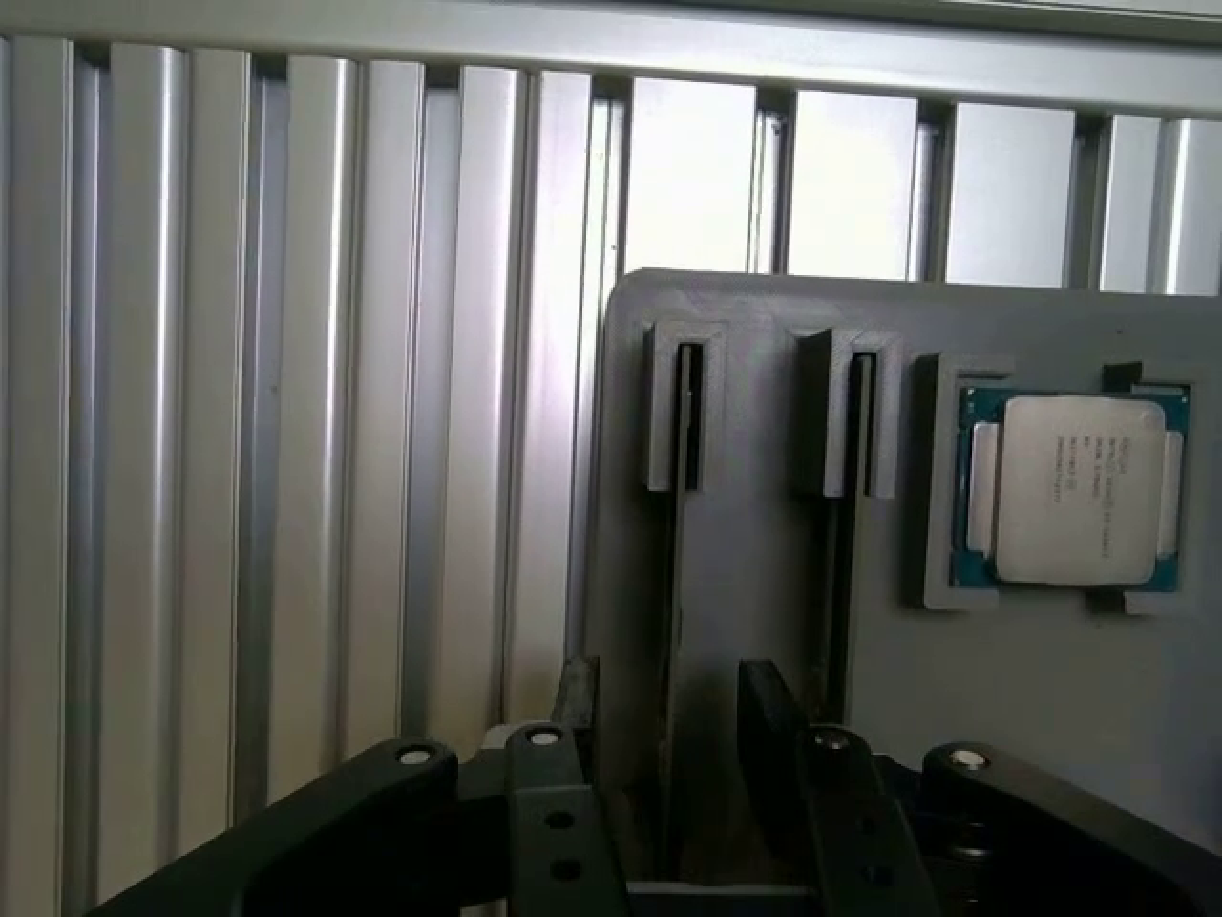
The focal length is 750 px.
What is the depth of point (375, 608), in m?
0.181
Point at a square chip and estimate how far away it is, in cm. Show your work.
Location: (1066, 476)
Opposite edges: (960, 486), (1178, 494)
Span in pixels = √((1178 − 960)² + (494 − 486)²) = 218 px
Real span ≈ 5.1 cm
Depth = focal length × real span / span in pixels = 750 × 5.1 / 218 = 17.5 cm
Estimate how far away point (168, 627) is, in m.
0.179
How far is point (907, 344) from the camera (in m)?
0.176
